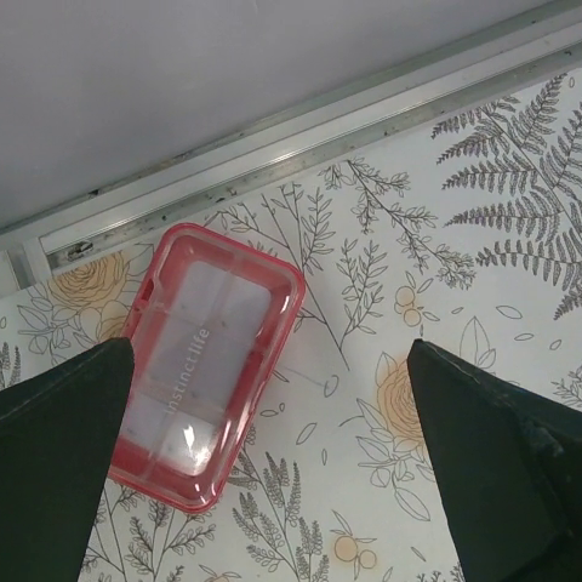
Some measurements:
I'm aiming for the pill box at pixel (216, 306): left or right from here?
I'm going with left.
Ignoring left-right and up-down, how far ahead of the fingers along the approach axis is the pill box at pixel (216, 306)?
Something like 5.8 centimetres.
